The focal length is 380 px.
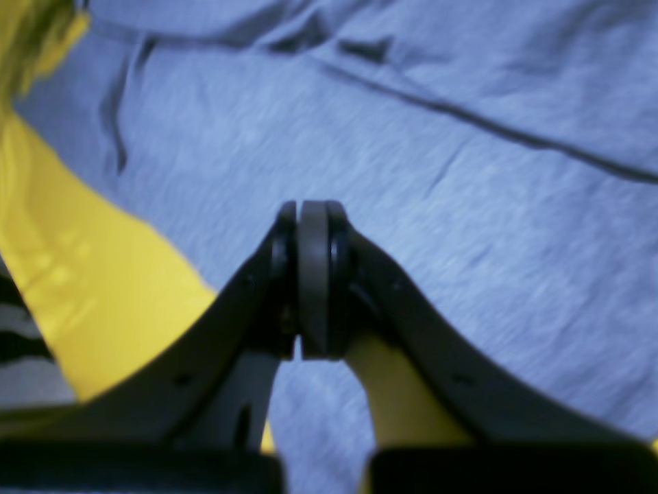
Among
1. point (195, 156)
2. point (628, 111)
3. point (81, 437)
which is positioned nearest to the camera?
point (81, 437)

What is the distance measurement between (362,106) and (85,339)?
30.9 cm

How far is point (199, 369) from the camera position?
61 mm

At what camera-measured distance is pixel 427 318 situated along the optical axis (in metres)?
0.076

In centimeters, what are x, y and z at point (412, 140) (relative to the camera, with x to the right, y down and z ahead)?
(6.1, -7.8, 27.7)

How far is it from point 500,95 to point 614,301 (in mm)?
150

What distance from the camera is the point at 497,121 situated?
0.849 feet

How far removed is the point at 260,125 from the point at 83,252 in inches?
8.33

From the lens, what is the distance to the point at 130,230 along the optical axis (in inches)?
13.51

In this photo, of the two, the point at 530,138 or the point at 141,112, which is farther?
the point at 141,112

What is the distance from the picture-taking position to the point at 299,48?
33.7 centimetres

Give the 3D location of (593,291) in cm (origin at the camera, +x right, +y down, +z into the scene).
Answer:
(14.8, 2.5, 21.4)

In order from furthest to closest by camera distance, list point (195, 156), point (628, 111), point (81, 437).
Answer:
point (195, 156)
point (628, 111)
point (81, 437)

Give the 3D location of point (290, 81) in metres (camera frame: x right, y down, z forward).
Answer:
(-0.035, -0.146, 0.330)

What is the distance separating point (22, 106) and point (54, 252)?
9.21 inches

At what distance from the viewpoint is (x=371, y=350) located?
8.6 cm

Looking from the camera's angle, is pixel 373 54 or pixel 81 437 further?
pixel 373 54

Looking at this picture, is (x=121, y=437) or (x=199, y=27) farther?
(x=199, y=27)

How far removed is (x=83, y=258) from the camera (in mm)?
353

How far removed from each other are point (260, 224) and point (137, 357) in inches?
5.81

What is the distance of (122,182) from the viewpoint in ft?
1.194

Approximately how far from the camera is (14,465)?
0.036m

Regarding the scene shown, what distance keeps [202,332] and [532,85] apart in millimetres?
277
